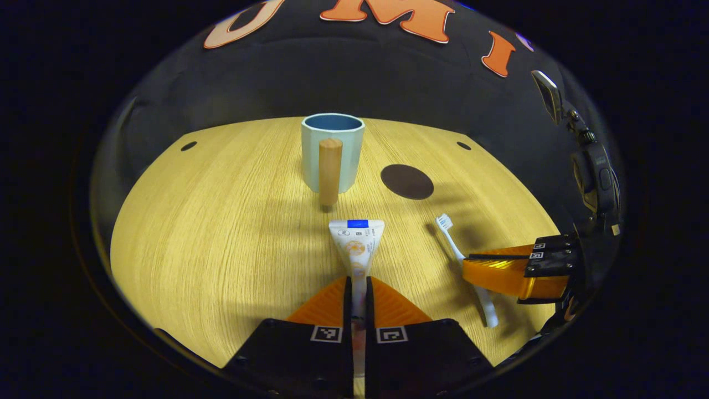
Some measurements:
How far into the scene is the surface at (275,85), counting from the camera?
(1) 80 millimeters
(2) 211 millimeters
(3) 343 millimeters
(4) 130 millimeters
3

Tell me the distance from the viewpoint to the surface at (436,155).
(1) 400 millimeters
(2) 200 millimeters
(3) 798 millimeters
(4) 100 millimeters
1

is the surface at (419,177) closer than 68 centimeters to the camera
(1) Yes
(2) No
1

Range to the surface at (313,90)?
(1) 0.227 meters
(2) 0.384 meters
2

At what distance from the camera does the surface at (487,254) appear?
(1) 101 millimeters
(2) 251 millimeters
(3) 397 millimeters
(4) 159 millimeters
4

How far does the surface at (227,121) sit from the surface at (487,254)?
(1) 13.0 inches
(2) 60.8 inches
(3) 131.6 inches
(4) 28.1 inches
4

